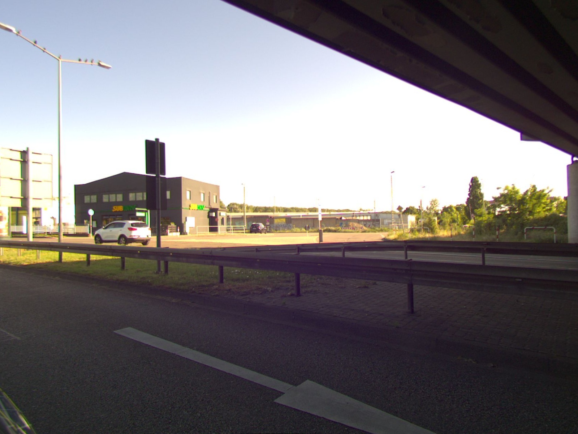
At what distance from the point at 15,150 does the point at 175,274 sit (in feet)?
52.5

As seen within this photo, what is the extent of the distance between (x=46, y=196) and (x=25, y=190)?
1.05m

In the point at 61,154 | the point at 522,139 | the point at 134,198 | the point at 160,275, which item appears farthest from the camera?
the point at 134,198

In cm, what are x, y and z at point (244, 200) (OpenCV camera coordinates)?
(-967, -345, 7670)

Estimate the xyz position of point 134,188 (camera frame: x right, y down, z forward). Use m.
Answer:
(-20.88, -3.76, 48.06)

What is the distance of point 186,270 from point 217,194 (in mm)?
46608

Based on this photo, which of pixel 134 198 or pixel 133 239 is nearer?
pixel 133 239

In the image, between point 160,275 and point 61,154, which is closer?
point 160,275

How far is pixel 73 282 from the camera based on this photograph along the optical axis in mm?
9121

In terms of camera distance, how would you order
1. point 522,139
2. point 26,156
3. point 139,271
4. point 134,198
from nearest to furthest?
1. point 139,271
2. point 26,156
3. point 522,139
4. point 134,198

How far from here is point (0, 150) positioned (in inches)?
727

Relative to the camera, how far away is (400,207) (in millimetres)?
29116

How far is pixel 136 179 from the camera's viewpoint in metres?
48.1

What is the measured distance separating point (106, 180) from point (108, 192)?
1701 millimetres

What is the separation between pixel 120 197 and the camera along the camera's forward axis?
49073mm

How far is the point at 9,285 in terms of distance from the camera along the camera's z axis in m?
8.95

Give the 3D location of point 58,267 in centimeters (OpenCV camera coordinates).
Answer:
(-719, 153, 1106)

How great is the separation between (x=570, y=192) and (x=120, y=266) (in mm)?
23105

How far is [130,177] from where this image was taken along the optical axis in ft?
159

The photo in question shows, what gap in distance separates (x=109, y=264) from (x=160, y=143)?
4.67m

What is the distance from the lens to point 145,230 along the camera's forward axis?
71.3 ft

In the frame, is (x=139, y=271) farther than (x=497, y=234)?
No

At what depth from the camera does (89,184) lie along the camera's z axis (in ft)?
166
